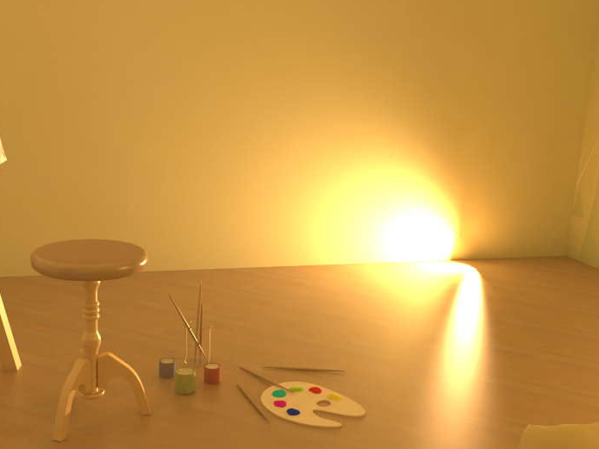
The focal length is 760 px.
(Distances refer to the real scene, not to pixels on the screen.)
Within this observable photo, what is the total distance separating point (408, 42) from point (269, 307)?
177cm

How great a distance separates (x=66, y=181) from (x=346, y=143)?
5.06ft

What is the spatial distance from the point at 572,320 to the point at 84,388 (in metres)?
2.42

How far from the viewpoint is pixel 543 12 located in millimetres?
4611

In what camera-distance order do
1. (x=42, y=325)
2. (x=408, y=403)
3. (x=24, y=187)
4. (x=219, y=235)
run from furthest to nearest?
(x=219, y=235)
(x=24, y=187)
(x=42, y=325)
(x=408, y=403)

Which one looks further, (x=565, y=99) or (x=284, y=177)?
(x=565, y=99)

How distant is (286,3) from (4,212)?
71.0 inches

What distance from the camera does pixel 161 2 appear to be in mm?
3875

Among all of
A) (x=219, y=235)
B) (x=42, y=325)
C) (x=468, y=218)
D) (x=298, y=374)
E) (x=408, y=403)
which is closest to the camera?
(x=408, y=403)

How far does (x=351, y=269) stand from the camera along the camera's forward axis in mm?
4427

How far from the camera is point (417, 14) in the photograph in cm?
435

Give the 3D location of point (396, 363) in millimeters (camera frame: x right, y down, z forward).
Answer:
(388, 558, 3054)

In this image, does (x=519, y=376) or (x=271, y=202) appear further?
(x=271, y=202)

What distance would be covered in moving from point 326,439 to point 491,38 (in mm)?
2973

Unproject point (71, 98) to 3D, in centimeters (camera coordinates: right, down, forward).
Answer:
(-113, -62, 384)

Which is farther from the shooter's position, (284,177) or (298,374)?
(284,177)

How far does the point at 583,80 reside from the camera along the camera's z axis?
4.81m

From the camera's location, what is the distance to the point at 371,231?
455cm

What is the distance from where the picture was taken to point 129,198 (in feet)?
13.2

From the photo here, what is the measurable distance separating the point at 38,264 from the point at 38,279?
1755 mm

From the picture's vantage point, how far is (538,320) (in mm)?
3695

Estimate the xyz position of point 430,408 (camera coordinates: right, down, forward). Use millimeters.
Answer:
(461, 646, 2663)

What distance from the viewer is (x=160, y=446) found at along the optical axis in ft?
7.55
